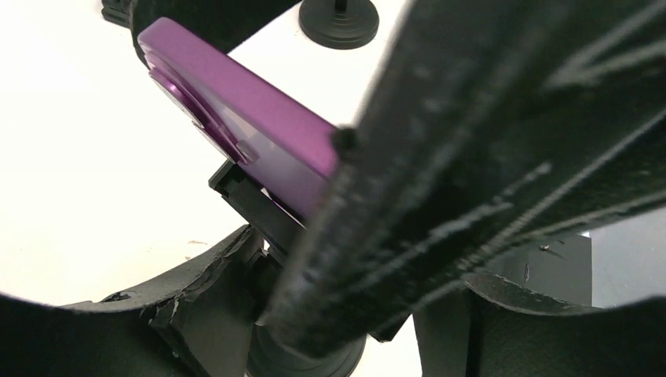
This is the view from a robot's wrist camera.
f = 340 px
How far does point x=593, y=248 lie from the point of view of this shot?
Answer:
About 14.4 in.
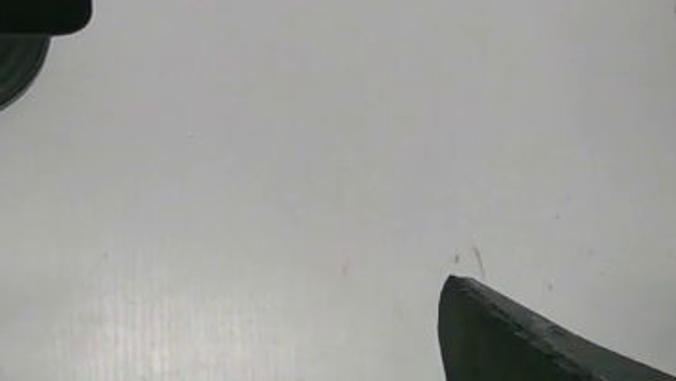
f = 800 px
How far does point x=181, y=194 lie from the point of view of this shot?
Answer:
About 17.5 in.
